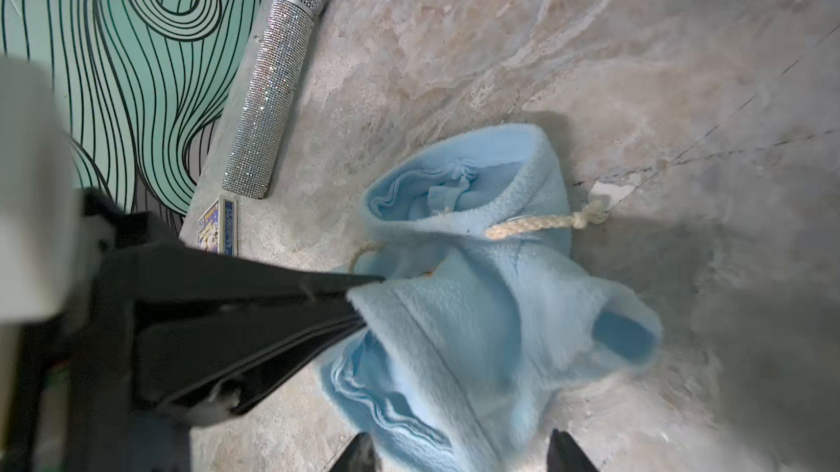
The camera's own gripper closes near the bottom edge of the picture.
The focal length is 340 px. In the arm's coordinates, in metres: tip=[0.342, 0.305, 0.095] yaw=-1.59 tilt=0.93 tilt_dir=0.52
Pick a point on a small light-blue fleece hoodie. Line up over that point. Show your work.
Small light-blue fleece hoodie: pixel (475, 324)
Where the gripper would land: (521, 427)
Error right in the picture ≈ -0.008 m
Error up in the picture ≈ 0.035 m
Picture right, in the arm's axes = (cos(yaw), sin(yaw)) = (cos(-1.59), sin(-1.59)) = (-0.019, -1.000)
Picture up, in the arm's axes = (-sin(yaw), cos(yaw)) = (1.000, -0.019)
Move = error right * picture right + error up * picture up = -0.008 * (-0.019, -1.000) + 0.035 * (1.000, -0.019) = (0.035, 0.007) m
Target = tip + move = (0.342, 0.305) + (0.035, 0.007) = (0.377, 0.312) m
Distance to move = sqrt(0.035^2 + 0.007^2) = 0.036 m
Lined up already (within 0.02 m)? 0.036 >= 0.02, so no
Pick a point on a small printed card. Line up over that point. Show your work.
Small printed card: pixel (217, 226)
Where the gripper would land: (521, 427)
Error right in the picture ≈ -0.367 m
Error up in the picture ≈ 0.161 m
Picture right, in the arm's axes = (cos(yaw), sin(yaw)) = (cos(-1.59), sin(-1.59)) = (-0.019, -1.000)
Picture up, in the arm's axes = (-sin(yaw), cos(yaw)) = (1.000, -0.019)
Move = error right * picture right + error up * picture up = -0.367 * (-0.019, -1.000) + 0.161 * (1.000, -0.019) = (0.168, 0.364) m
Target = tip + move = (0.342, 0.305) + (0.168, 0.364) = (0.510, 0.669) m
Distance to move = sqrt(0.168^2 + 0.364^2) = 0.401 m
Lined up already (within 0.02 m)? 0.401 >= 0.02, so no
